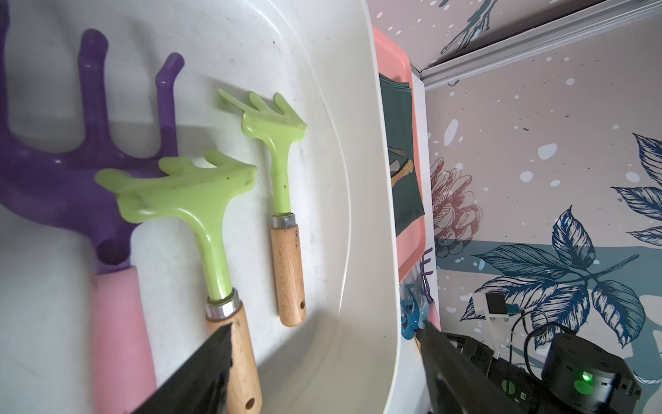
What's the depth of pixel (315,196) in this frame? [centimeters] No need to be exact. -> 24 centimeters.
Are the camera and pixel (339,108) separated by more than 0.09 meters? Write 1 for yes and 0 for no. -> 1
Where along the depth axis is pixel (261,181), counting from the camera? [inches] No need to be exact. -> 8 inches.
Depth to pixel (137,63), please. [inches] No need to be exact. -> 5 inches.
